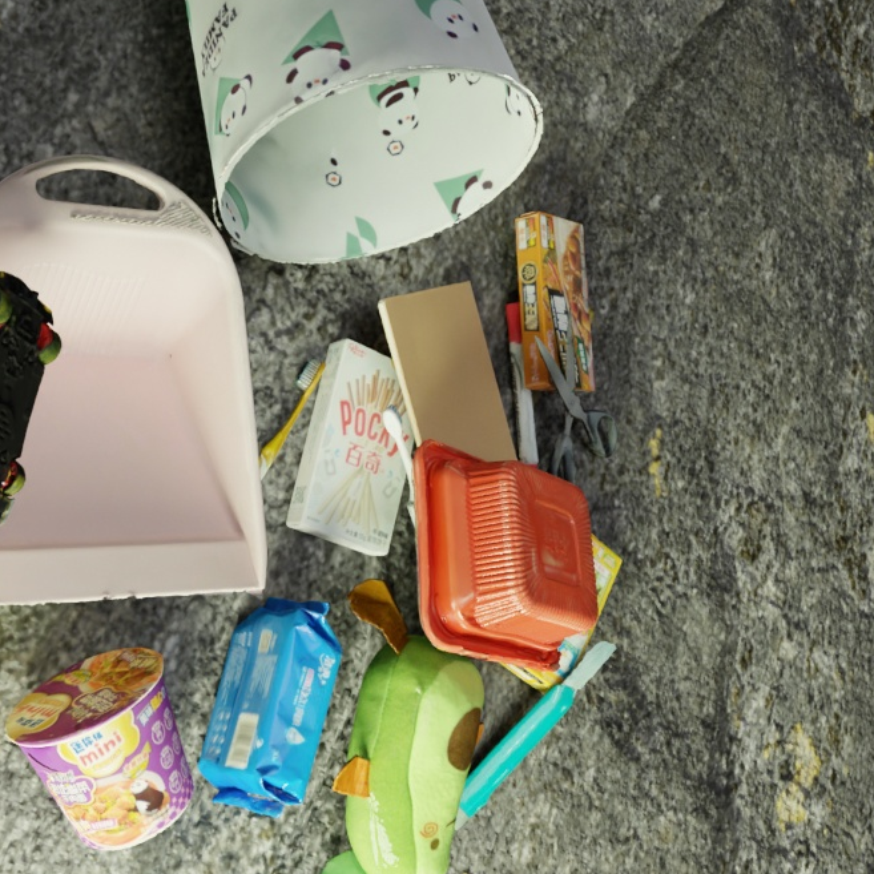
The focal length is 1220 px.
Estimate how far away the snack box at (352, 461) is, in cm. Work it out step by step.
Opposite edges: (377, 351), (333, 543)
Physical size across the line of sight ~ 15.7 cm
Apparent size = sqrt((377 - 333)**2 + (543 - 351)**2) = 197 px
Depth = focal length * physical size / apparent size = 1220 * 15.7 / 197 = 97.2 cm
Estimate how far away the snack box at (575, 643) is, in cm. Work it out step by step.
Opposite edges: (615, 552), (527, 685)
Physical size across the line of sight ~ 13.7 cm
Apparent size = sqrt((615 - 527)**2 + (685 - 552)**2) = 159 px
Depth = focal length * physical size / apparent size = 1220 * 13.7 / 159 = 105.1 cm
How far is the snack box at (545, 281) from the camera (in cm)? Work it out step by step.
Opposite edges: (539, 212), (550, 390)
Physical size across the line of sight ~ 15.7 cm
Apparent size = sqrt((550 - 539)**2 + (390 - 212)**2) = 178 px
Depth = focal length * physical size / apparent size = 1220 * 15.7 / 178 = 107.6 cm
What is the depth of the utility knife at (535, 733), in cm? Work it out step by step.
Opposite edges: (613, 643), (455, 821)
Physical size across the line of sight ~ 19.8 cm
Apparent size = sqrt((613 - 455)**2 + (821 - 643)**2) = 238 px
Depth = focal length * physical size / apparent size = 1220 * 19.8 / 238 = 101.5 cm
